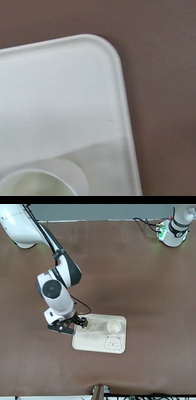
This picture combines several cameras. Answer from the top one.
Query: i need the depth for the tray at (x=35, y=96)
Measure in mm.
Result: approximately 323 mm
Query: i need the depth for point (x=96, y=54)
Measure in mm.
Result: approximately 313 mm
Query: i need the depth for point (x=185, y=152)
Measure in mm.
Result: approximately 312 mm
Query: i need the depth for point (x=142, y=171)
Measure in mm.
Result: approximately 317 mm
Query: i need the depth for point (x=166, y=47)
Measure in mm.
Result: approximately 309 mm
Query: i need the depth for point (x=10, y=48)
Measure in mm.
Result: approximately 316 mm
